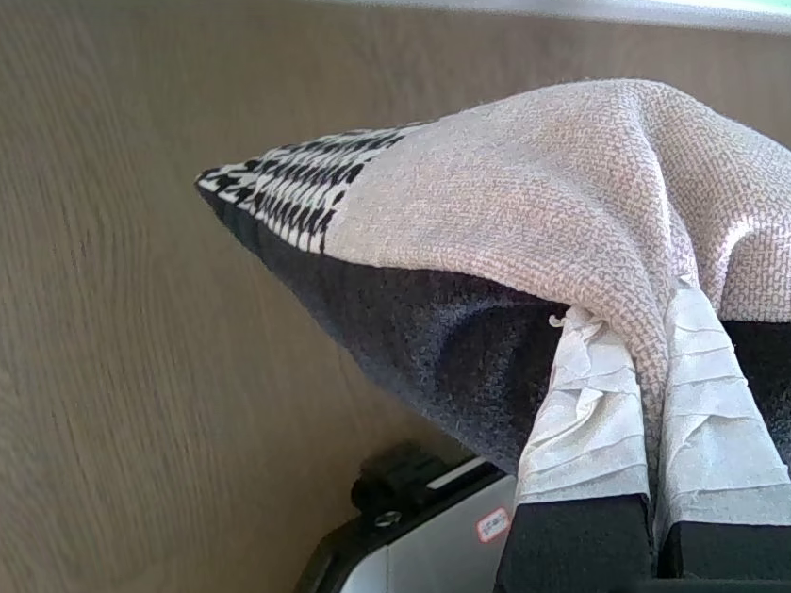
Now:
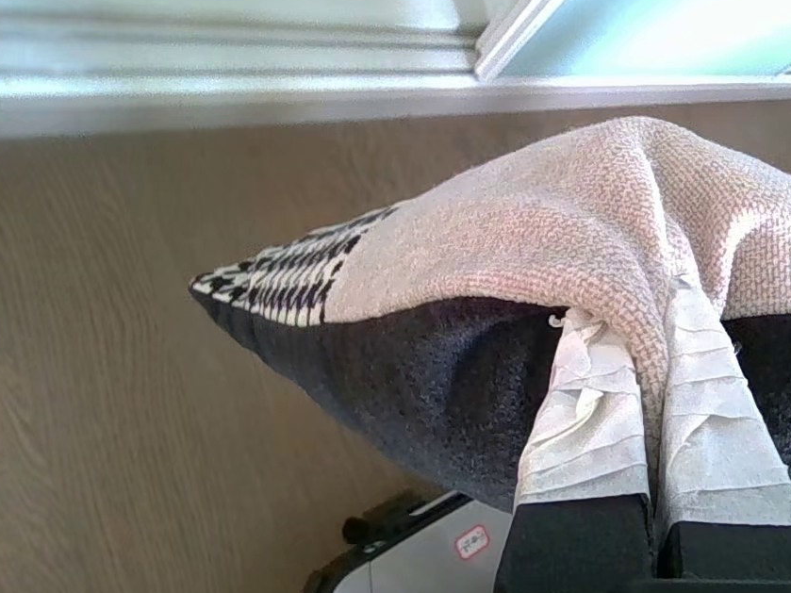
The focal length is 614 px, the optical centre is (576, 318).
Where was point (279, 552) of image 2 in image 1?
[270, 488]
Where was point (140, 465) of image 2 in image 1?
[120, 388]
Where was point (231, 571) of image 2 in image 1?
[218, 506]
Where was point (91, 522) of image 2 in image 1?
[65, 448]
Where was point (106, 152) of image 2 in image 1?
[81, 6]
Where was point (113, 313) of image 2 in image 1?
[91, 211]
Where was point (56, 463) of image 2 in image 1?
[22, 381]
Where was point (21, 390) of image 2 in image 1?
out of view
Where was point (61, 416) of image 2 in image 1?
[28, 328]
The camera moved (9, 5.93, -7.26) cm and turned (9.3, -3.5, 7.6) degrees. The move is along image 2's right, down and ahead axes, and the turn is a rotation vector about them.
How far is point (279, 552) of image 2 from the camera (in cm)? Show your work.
In image 1: (270, 488)
Lens distortion: small
Corrected for the turn = (270, 488) rotated by (-9.3, 3.5, -7.6) degrees = (330, 634)
Shift in y = 634 - 552 = 82 px
Pixels from centre = 634 - 318 = 316 px
Depth = (focal length × move down - pixels from centre × move ahead) / shift = (614 × 5.93 - 316 × (-7.26)) / 82 = (3641.02 - (-2294.16)) / 82 = 5935.18 / 82 = 72.4 cm
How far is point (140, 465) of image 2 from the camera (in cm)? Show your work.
In image 1: (120, 388)
Lens distortion: small
Corrected for the turn = (120, 388) rotated by (-9.3, 3.5, -7.6) degrees = (179, 544)
Shift in y = 544 - 465 = 79 px
Pixels from centre = 544 - 318 = 226 px
Depth = (focal length × move down - pixels from centre × move ahead) / shift = (614 × 5.93 - 226 × (-7.26)) / 79 = (3641.02 - (-1640.76)) / 79 = 5281.78 / 79 = 66.9 cm
